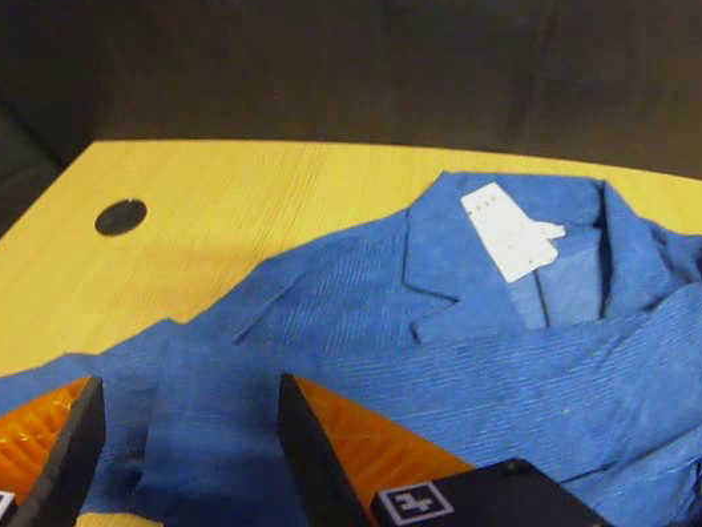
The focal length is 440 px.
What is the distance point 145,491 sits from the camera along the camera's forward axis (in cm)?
17.7

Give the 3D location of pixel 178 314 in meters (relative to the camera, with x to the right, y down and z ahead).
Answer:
(-0.120, 0.043, 0.283)

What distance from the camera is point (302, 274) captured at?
301 mm

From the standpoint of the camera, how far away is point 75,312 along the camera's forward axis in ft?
0.93

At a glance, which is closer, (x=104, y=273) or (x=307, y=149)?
(x=104, y=273)

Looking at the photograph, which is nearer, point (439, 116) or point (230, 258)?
point (230, 258)

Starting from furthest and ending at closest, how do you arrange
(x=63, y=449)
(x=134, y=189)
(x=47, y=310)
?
(x=134, y=189) > (x=47, y=310) > (x=63, y=449)

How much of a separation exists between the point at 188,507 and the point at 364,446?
0.432ft

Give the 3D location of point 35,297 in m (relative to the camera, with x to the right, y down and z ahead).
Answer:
(-0.263, 0.039, 0.290)

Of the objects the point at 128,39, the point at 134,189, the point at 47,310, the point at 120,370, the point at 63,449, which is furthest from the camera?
the point at 134,189

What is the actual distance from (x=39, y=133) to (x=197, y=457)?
52.7 cm

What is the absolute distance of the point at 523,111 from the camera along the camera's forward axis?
14.12 inches

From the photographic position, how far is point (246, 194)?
37.8cm

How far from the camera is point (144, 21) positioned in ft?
0.99

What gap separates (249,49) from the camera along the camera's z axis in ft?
1.10

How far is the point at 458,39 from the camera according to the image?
30.7 cm

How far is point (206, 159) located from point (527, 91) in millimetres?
340

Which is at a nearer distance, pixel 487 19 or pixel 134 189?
pixel 487 19

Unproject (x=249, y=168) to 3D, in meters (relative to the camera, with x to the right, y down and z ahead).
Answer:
(-0.099, -0.108, 0.409)

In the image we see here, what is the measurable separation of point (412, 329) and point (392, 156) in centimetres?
21.7

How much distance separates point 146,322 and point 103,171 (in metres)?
0.26

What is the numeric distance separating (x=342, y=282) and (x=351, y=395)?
94mm

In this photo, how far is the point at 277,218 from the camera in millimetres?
354
